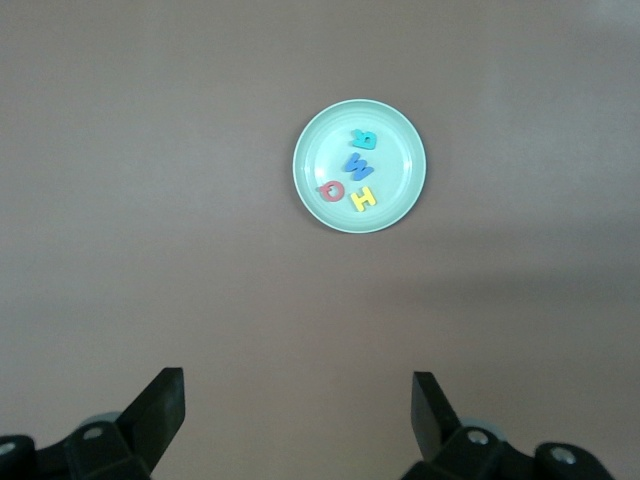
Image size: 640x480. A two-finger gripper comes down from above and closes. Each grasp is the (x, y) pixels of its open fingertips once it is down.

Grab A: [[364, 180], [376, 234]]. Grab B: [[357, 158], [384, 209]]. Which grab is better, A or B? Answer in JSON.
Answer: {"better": "A", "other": "too_narrow"}

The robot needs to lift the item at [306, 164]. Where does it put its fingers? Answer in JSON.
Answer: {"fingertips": [[362, 180], [388, 230]]}

